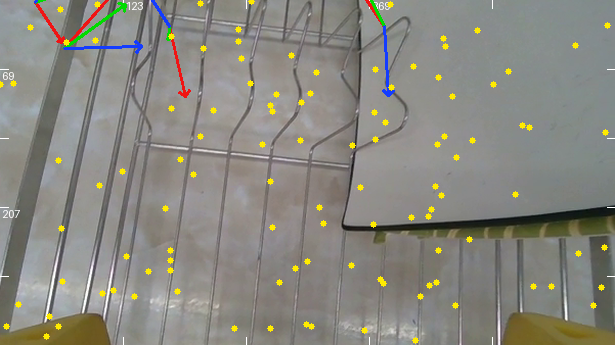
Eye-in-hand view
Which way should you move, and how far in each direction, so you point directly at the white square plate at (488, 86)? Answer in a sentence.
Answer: Go 99 millimetres to the right and 25 millimetres up.
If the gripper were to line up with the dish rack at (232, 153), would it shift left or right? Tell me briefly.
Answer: Left.
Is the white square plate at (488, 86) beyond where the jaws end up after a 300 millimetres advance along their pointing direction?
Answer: No
